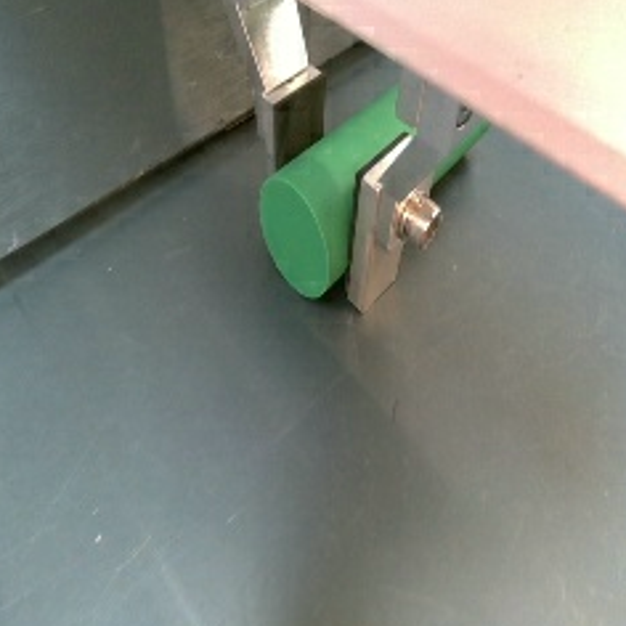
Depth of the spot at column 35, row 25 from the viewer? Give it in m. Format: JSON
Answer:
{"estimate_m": 0.139}
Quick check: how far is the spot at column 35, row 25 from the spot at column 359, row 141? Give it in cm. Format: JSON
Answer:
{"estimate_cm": 11.4}
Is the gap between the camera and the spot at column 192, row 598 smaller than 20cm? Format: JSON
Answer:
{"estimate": true}
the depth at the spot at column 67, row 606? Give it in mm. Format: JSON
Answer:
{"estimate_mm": 93}
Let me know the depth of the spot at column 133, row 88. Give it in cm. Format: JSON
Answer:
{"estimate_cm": 15.7}
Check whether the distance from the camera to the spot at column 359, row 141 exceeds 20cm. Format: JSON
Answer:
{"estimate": false}
